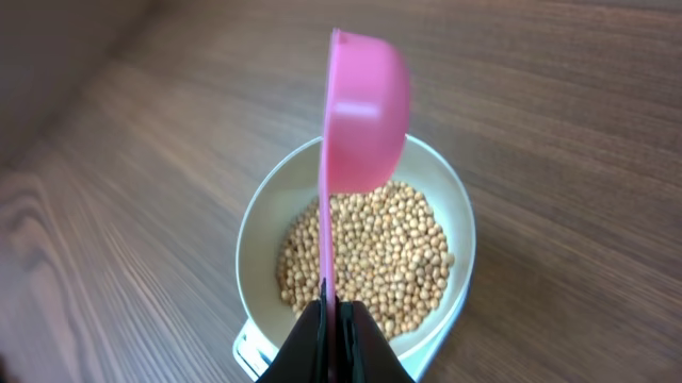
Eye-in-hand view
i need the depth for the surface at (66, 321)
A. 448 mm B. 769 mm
A
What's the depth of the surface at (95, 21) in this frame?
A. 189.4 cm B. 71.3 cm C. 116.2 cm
B
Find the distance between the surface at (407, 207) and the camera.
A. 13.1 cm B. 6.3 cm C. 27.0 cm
C
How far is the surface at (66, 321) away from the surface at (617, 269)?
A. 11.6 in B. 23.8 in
B
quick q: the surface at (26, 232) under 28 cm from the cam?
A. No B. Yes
A
